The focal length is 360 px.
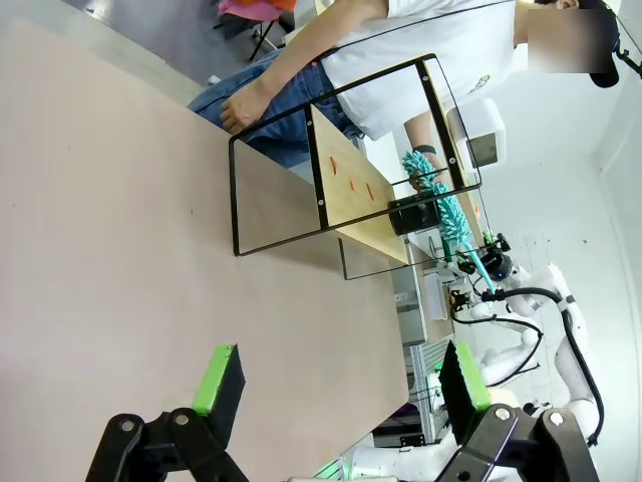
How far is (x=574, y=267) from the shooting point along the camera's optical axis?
304.8 cm

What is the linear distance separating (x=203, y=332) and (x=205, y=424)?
38.3 centimetres

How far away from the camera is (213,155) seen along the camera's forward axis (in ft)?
1.841

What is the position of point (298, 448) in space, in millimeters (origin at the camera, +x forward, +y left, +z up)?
(546, 50, -313)

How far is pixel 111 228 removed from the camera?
0.361 metres

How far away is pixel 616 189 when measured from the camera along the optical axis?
2.855 meters

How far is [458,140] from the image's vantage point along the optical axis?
41.8 cm

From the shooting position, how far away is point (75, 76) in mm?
337

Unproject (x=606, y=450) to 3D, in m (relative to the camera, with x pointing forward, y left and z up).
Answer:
(2.419, -2.715, -1.857)

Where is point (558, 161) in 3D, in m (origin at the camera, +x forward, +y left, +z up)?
(3.251, -2.468, 1.059)

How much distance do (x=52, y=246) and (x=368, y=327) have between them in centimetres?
78.9

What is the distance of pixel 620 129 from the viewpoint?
2.516 metres

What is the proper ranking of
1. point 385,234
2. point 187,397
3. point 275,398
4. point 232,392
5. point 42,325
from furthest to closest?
1. point 385,234
2. point 275,398
3. point 187,397
4. point 42,325
5. point 232,392

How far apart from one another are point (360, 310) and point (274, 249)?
0.370 metres

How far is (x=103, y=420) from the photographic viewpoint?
0.288 meters

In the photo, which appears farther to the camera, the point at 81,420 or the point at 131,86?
the point at 131,86

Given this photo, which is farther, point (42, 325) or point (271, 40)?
point (271, 40)

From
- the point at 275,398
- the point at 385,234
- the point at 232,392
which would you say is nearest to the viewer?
the point at 232,392

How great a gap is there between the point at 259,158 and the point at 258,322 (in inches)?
12.86

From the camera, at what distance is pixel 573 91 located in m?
2.316

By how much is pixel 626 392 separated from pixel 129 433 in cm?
398.1

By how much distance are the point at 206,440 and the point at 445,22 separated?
748mm

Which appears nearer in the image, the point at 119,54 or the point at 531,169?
the point at 119,54
